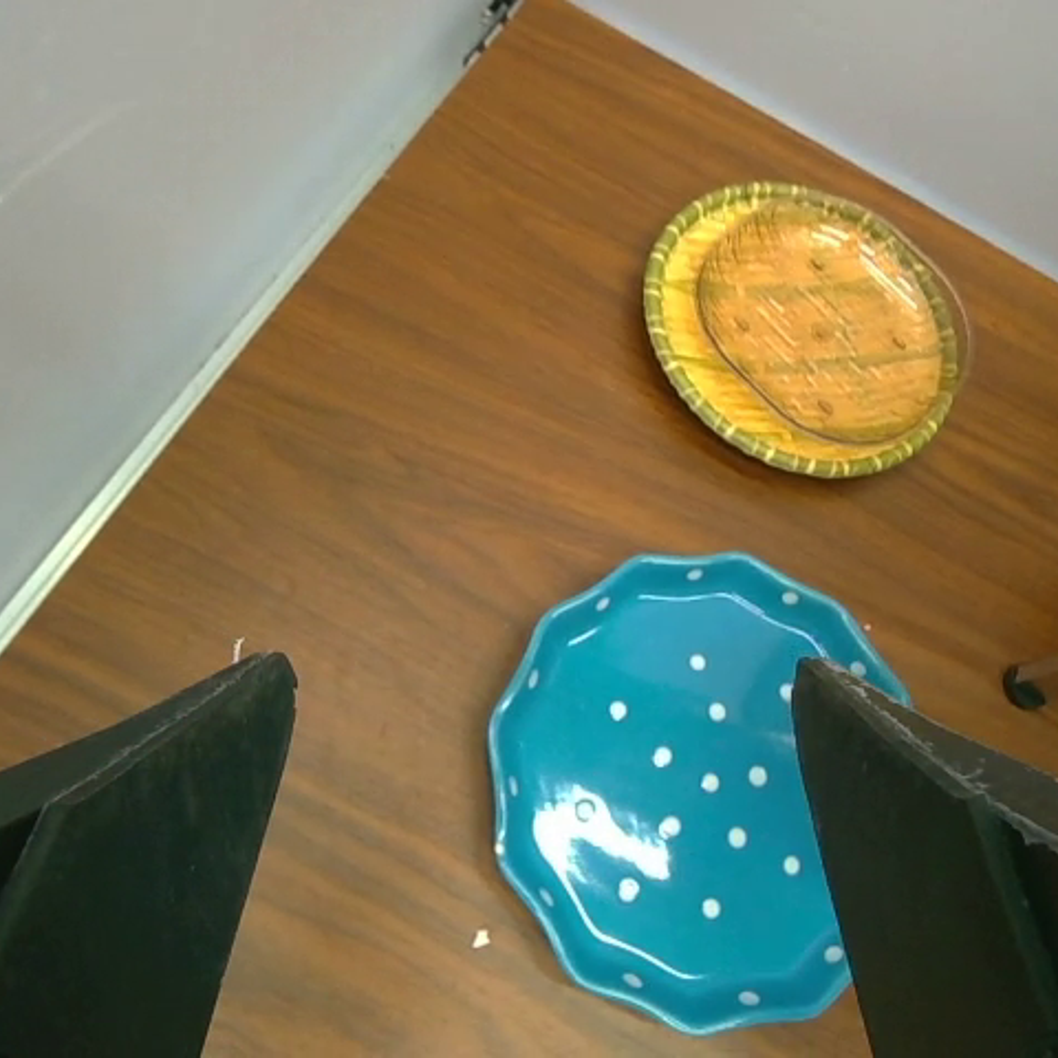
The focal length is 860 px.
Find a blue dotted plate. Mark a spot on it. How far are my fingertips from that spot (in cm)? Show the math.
Where the fingertips would meet: at (542, 678), depth ≈ 14.8 cm
Blue dotted plate: at (655, 836), depth ≈ 36.1 cm
Ahead = object depth - fingertip depth = 36.1 - 14.8 = 21.3 cm
Right of the fingertips ≈ 3.6 cm
Down from the fingertips ≈ 10.2 cm
Distance = √(ahead² + right² + down²) = √(21.3² + 3.6² + 10.2²) = 23.9 cm
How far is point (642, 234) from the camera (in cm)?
47.6
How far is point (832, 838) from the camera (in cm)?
12.7
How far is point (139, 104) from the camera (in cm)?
30.2
